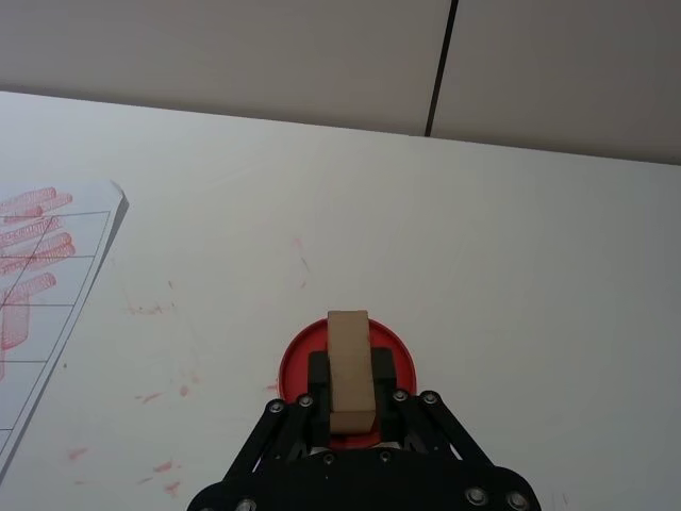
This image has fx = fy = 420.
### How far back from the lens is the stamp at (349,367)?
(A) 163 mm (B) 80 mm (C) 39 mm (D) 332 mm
A

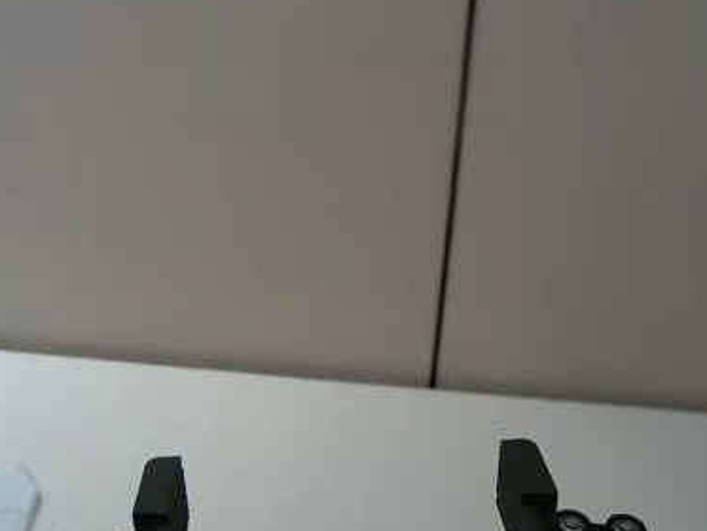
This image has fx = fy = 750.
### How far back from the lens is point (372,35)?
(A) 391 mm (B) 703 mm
A

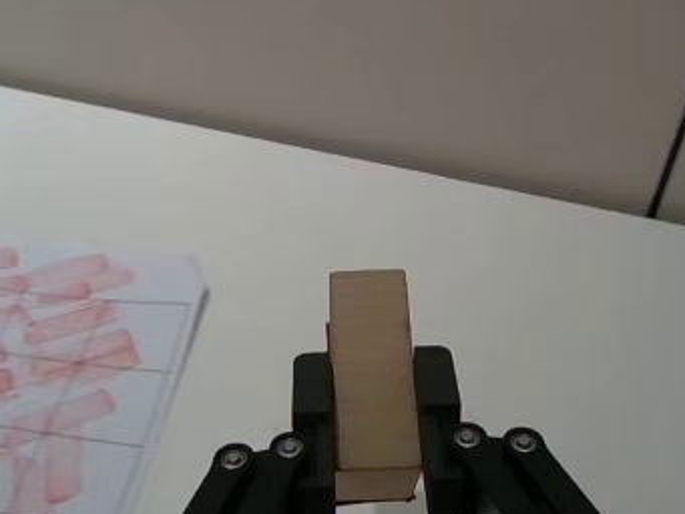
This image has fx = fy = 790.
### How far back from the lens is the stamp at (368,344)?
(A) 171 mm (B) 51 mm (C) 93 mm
A

